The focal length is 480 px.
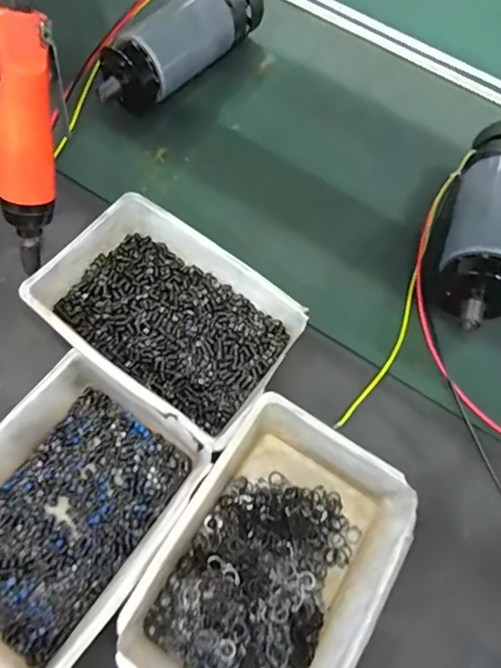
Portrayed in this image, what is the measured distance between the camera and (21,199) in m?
0.370

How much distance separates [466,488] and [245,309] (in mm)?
240

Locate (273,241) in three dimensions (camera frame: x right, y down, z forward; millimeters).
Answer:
(24, -99, 535)

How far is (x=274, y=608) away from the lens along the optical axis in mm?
342

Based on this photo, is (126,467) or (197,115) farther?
(197,115)

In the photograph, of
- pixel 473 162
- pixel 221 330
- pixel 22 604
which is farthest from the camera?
pixel 473 162

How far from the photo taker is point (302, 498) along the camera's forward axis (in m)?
0.381

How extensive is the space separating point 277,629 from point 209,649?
50mm

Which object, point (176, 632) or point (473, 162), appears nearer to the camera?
point (176, 632)

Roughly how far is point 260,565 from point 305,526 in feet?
0.153

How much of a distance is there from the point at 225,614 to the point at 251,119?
1.706ft

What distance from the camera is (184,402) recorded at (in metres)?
0.394

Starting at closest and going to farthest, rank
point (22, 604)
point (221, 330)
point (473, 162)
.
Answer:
point (22, 604) → point (221, 330) → point (473, 162)

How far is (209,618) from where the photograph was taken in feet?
1.097

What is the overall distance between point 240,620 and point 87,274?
1.008ft

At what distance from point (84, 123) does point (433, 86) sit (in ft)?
1.360

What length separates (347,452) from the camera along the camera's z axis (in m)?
0.356

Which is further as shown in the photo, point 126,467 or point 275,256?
point 275,256

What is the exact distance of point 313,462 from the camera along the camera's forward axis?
1.302 ft

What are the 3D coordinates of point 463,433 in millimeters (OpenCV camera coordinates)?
(184, 88, 426)

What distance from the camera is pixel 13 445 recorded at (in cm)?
35.0

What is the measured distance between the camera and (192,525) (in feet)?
1.092

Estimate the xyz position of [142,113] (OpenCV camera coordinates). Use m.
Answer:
(-0.123, -0.247, 0.553)
